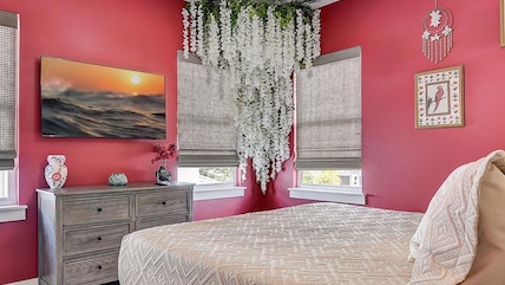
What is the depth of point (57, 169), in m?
3.094
